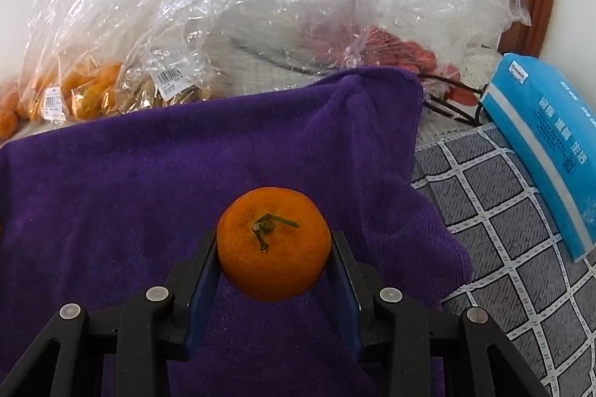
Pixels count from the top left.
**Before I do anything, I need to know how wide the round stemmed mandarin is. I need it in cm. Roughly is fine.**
approximately 4 centimetres

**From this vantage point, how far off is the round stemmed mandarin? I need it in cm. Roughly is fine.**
approximately 9 centimetres

